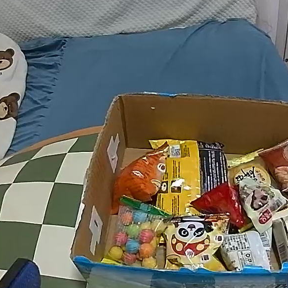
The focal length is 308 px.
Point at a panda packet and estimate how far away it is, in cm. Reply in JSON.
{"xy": [193, 244], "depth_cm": 34.1}
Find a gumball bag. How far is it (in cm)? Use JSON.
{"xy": [136, 239], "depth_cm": 34.8}
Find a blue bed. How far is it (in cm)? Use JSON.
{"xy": [161, 64], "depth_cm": 133.0}
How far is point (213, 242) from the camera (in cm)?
34.3
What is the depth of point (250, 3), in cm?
137.4
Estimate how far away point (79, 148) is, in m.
0.484
